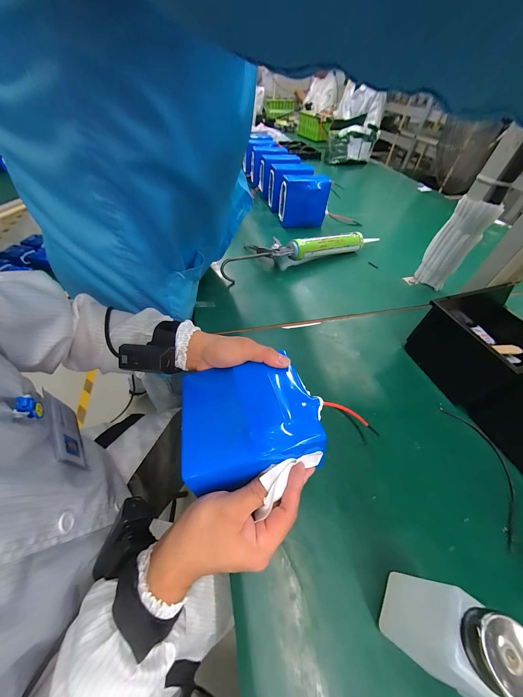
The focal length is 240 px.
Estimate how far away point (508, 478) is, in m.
0.339
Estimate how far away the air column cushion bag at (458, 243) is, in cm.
55.6
